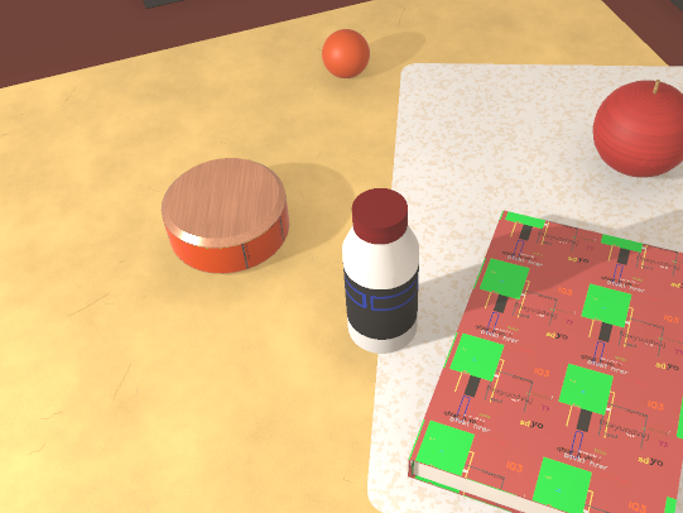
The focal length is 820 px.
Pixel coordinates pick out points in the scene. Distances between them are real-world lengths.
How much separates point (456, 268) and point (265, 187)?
14.0 centimetres

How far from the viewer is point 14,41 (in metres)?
2.241

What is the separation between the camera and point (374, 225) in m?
0.430

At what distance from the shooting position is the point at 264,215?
53.9 cm

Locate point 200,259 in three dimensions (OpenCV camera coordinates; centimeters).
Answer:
(-9.4, 0.2, 54.1)

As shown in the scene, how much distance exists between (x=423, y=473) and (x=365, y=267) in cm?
11.6

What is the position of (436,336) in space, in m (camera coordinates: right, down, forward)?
(0.059, 0.050, 0.510)

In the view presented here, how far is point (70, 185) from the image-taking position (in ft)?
2.033

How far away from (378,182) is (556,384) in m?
0.214

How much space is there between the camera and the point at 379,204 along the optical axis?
440 millimetres

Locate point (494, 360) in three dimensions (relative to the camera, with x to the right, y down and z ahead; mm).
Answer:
(88, 60, 471)

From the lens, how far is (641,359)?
0.466 m

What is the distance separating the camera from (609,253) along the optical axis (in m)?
0.519

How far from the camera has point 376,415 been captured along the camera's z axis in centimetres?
47.6

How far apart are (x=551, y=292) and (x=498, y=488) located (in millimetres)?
135

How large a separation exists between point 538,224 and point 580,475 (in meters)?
0.178

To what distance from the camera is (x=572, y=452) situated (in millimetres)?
431
